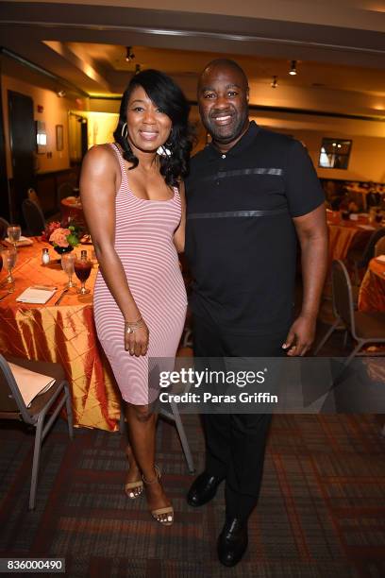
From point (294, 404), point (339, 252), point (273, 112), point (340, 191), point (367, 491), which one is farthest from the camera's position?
point (273, 112)

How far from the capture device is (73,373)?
7.97 feet

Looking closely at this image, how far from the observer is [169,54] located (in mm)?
8070

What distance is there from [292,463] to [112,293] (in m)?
1.59

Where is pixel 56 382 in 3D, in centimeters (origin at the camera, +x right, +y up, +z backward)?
(-73, -50, -217)

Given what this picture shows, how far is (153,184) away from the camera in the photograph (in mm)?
1663

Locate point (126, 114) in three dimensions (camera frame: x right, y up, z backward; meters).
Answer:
(-0.26, 0.68, -1.59)

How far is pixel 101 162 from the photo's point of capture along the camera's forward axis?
1.44m

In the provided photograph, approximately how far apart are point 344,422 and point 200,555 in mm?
1415

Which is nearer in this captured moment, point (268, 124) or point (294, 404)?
point (294, 404)

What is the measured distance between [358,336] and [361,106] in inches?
455

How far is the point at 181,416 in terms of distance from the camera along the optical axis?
9.07 ft

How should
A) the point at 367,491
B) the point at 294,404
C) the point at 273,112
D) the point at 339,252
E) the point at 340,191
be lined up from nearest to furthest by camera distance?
the point at 367,491, the point at 294,404, the point at 339,252, the point at 340,191, the point at 273,112

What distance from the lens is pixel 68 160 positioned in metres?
12.0

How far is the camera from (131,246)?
1.57m

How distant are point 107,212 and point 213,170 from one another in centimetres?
49

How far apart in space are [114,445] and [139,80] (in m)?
2.00

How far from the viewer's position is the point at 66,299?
2.31 meters

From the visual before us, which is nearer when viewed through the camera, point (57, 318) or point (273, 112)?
point (57, 318)

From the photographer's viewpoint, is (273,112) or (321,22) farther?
(273,112)

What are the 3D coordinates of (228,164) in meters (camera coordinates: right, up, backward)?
(0.14, 0.49, -1.62)

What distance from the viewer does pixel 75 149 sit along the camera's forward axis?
12.9 metres

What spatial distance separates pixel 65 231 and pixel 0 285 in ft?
1.77
